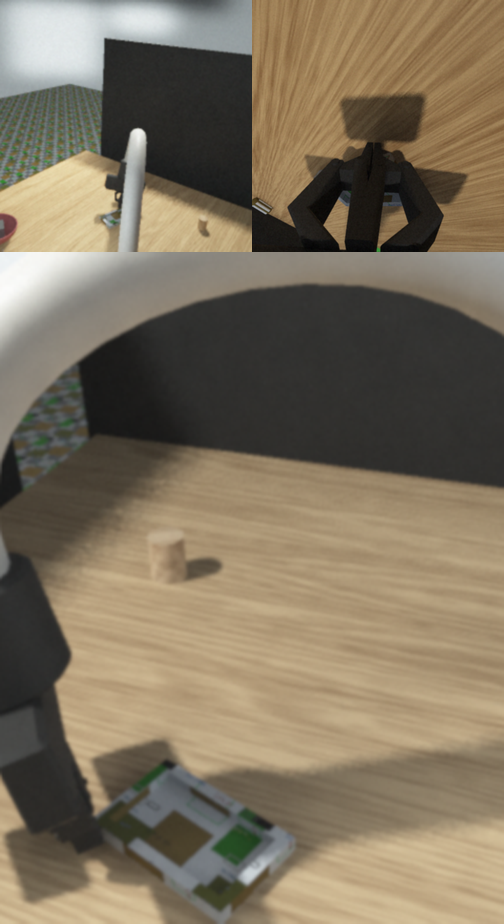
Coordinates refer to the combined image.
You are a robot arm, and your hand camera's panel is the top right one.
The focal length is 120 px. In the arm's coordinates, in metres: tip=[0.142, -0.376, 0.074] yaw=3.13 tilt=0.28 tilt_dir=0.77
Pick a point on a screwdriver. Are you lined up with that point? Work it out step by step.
Screwdriver: pixel (261, 205)
Going straight down, the gripper lands at: (375, 146)
Offset right in the image ~ -0.322 m
Offset up in the image ~ -0.287 m
Image right, in the arm's axes = (cos(yaw), sin(yaw)) = (cos(3.13), sin(3.13)) = (-1.000, 0.012)
Image up, in the arm's axes = (-sin(yaw), cos(yaw)) = (-0.012, -1.000)
Move = offset right * image right + offset up * image up = -0.322 * (-1.000, 0.012) + (-0.287) * (-0.012, -1.000) = (0.325, 0.283) m
Goal = tip + move = (0.142, -0.376) + (0.325, 0.283) = (0.467, -0.093) m
Length of the move = sqrt(0.325**2 + 0.283**2) = 0.431 m
Lined up (within 0.02 m)? 0.431 >= 0.02, so no
